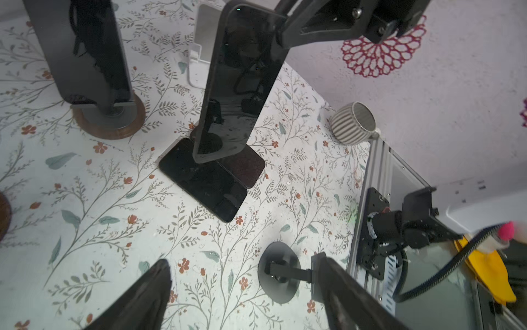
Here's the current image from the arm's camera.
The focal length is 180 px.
[INFO] lateral gap to the black phone at (209, 183) (centimetres; positive means right): -6.2
[INFO] range to the black phone at (209, 183) (centimetres): 31.3
